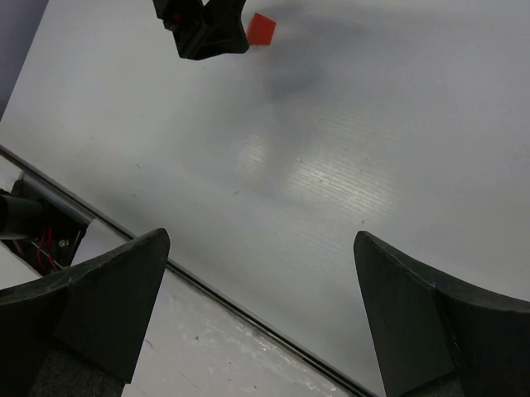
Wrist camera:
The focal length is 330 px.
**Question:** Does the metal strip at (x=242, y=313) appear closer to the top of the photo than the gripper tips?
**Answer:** no

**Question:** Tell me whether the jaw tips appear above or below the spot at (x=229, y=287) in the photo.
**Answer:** above

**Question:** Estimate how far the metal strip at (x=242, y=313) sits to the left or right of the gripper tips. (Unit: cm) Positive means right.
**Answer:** -2.7

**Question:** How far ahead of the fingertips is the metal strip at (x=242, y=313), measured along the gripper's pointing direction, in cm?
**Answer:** 4.7

